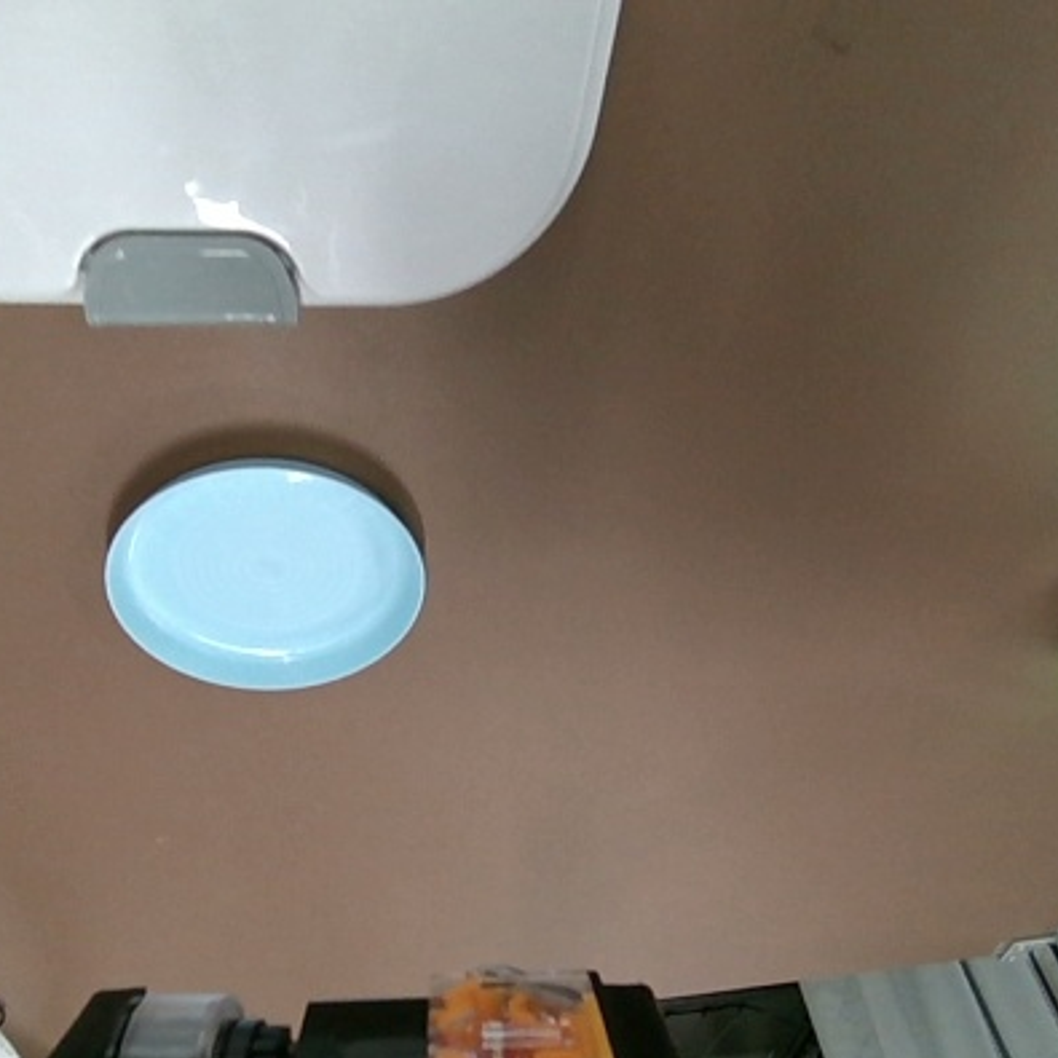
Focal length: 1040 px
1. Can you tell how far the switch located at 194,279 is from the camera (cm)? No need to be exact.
31 cm.
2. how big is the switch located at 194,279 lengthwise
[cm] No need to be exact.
6 cm.
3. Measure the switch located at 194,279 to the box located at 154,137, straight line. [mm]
41 mm.
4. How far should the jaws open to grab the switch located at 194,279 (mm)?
27 mm.
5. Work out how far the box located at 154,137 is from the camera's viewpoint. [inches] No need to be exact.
11 in.
